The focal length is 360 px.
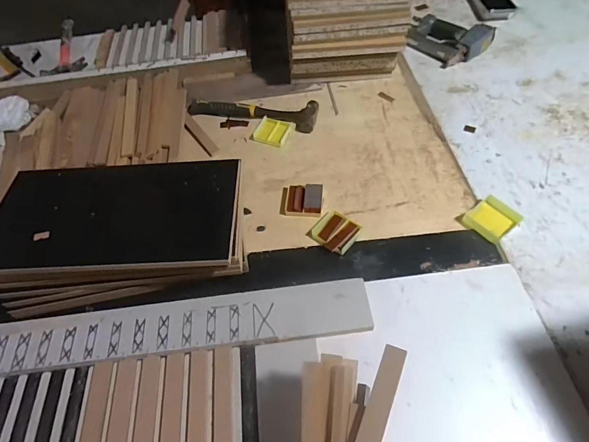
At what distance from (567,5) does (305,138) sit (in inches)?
31.81

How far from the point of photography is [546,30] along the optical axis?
88.3 cm

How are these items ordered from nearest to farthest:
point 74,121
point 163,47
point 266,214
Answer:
point 266,214
point 74,121
point 163,47

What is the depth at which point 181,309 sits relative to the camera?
1.628 ft

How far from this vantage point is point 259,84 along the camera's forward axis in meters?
0.843

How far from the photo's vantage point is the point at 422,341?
0.483 metres

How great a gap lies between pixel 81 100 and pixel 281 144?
1.571 feet

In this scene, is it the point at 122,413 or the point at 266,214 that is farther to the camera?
the point at 266,214

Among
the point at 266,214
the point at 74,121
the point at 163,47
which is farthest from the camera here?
the point at 163,47

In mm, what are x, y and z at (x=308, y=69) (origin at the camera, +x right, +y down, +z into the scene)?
(32, -341, 819)

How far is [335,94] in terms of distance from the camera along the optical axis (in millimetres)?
817

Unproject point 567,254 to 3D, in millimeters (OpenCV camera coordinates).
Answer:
(423, 53, 564)

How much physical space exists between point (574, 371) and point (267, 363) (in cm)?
40.0

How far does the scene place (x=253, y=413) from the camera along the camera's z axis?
43.9 centimetres

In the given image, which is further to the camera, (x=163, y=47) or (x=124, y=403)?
(x=163, y=47)

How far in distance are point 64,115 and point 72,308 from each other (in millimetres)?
469

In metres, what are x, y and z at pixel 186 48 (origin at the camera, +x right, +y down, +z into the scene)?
(-0.274, -0.439, 0.926)

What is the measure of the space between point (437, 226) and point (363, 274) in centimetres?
15.6

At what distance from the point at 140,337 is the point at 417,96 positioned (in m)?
0.702

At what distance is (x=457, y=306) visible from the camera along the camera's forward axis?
0.505m

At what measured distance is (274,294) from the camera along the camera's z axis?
1.649 ft

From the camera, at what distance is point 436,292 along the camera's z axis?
51.9 cm

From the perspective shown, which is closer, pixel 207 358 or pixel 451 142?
pixel 207 358
